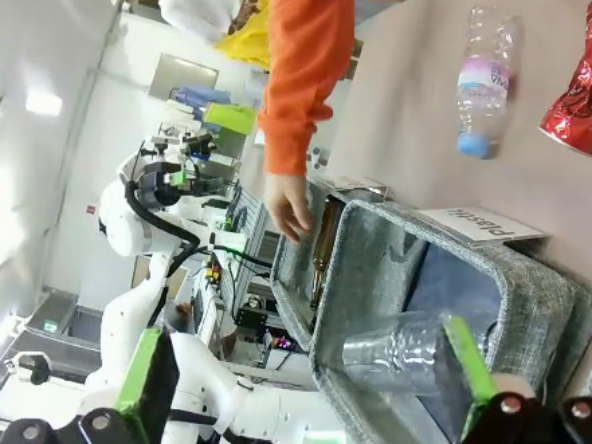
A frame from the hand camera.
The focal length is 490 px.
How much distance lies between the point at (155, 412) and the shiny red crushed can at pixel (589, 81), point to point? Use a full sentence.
The estimated distance from the shiny red crushed can at pixel (589, 81) to the point at (155, 412) is 1.2 feet.
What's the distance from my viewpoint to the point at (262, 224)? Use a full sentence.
The point at (262, 224) appears at a camera distance of 7.6 feet.
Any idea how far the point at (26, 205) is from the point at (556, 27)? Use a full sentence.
Between the point at (26, 205) and the point at (556, 27), the distance is 15.4 feet.
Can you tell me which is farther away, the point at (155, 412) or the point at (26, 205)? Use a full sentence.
For the point at (155, 412) versus the point at (26, 205), the deeper object is the point at (26, 205).
